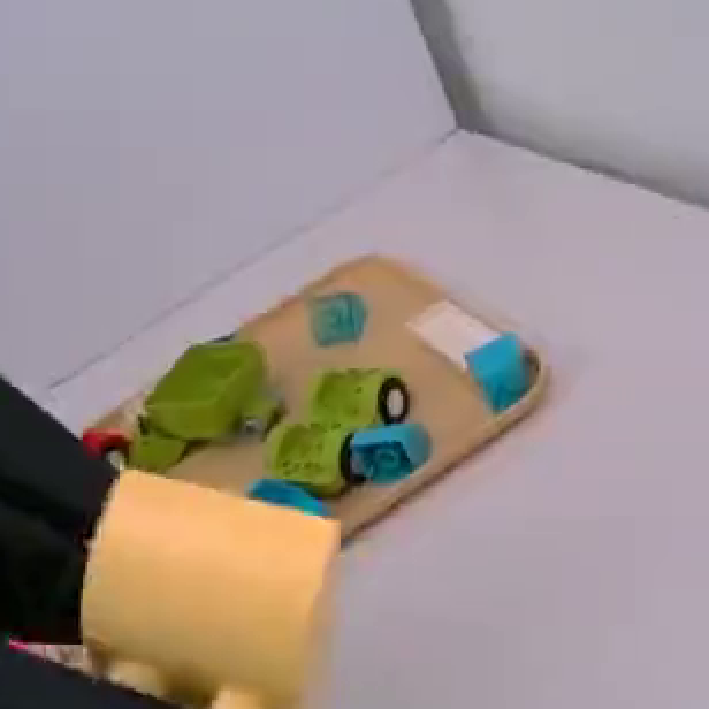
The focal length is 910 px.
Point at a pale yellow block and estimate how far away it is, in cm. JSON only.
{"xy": [212, 597], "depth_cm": 12.0}
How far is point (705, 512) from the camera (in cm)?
41.1
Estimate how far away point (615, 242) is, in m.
0.604
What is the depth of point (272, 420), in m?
0.590
